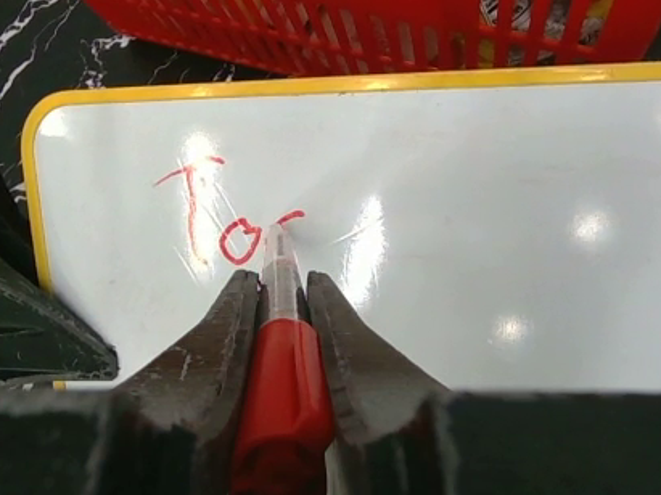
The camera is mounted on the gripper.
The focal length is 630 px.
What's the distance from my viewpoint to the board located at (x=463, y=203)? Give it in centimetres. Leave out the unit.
22.4
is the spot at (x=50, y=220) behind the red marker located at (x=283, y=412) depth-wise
yes
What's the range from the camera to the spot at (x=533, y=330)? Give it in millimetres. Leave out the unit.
230
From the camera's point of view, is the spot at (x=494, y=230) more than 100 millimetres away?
yes
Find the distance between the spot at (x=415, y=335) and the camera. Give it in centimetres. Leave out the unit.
24.2
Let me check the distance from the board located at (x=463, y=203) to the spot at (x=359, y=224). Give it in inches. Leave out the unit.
1.5
